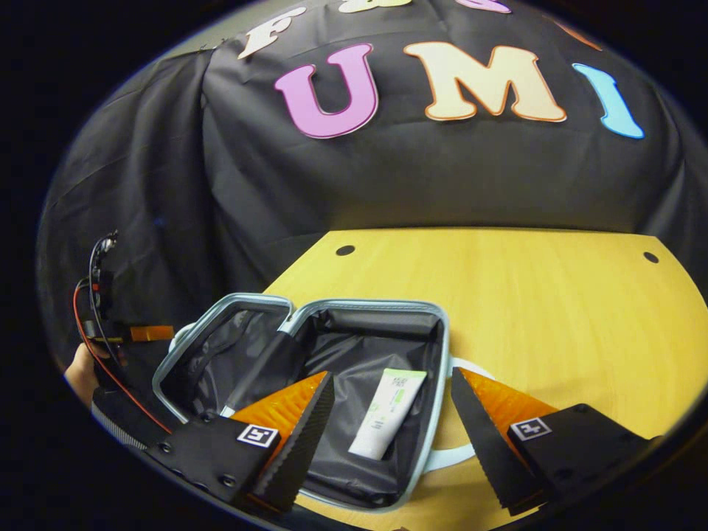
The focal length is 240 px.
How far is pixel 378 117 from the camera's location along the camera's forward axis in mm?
482

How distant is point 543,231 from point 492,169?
262 millimetres

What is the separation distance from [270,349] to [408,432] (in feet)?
0.747

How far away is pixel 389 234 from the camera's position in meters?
0.708

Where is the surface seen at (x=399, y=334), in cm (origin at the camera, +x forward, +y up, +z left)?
(33.0, -11.6, -6.5)

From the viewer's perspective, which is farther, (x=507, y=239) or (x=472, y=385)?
(x=507, y=239)

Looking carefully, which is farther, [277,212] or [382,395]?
[277,212]

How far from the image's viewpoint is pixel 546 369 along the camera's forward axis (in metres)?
0.222

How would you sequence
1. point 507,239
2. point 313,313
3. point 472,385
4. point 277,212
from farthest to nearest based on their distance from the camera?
point 277,212
point 507,239
point 313,313
point 472,385

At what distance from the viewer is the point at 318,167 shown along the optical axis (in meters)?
0.626

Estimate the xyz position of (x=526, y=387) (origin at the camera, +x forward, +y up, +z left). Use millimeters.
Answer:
(213, -191, -227)

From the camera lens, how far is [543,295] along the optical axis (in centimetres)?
33.7

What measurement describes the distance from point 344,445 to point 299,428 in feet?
0.714

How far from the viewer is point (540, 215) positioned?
48.7 cm

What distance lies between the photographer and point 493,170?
47.3cm

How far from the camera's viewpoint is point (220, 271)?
855 millimetres

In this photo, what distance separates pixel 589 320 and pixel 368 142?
0.674 m

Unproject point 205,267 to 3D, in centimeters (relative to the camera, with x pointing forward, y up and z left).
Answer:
(77.4, -0.3, 57.5)

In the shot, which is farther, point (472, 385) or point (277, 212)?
point (277, 212)

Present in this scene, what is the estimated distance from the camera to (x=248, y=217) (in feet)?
2.734

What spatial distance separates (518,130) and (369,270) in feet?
1.835

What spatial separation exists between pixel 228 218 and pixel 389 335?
2.814 feet

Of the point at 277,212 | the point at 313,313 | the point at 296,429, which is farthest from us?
the point at 277,212
